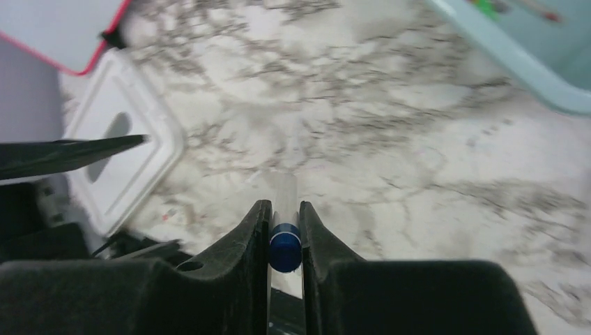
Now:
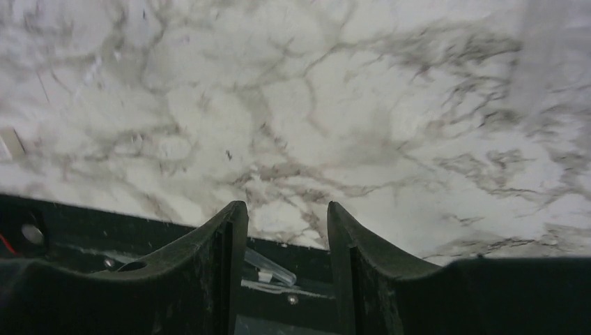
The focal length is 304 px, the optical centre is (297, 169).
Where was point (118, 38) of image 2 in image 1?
[275, 160]
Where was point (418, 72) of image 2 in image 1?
[494, 212]
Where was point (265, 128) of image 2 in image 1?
[368, 233]
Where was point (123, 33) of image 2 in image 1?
[279, 158]
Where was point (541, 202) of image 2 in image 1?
out of view
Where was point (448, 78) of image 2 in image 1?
[520, 219]
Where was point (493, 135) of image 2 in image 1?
[565, 270]
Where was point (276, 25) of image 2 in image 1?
[385, 166]
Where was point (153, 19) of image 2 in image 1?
[302, 153]
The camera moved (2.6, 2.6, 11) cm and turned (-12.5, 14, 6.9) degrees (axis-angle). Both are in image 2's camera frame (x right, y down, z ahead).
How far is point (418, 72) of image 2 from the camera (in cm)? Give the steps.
In image 1: (494, 212)
Lens distortion: small
With the camera's turn undone = (494, 212) rotated by (12.5, -14, -6.9) degrees = (401, 127)
Shift in y = 127 - 72 = 55 px
Pixels from centre = 127 - 169 = -42 px
Depth = (focal length * move down - pixels from centre * move ahead) / shift = (304 * 2.6 - (-42) * 11) / 55 = (790.4 - (-462)) / 55 = 1252.4 / 55 = 22.8 cm
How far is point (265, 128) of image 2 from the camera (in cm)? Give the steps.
In image 1: (368, 233)
Lens distortion: small
With the camera's turn undone = (368, 233) rotated by (12.5, -14, -6.9) degrees = (295, 161)
Shift in y = 161 - 128 = 33 px
Pixels from centre = 161 - 169 = -8 px
Depth = (focal length * move down - pixels from centre * move ahead) / shift = (304 * 2.6 - (-8) * 11) / 33 = (790.4 - (-88)) / 33 = 878.4 / 33 = 26.6 cm
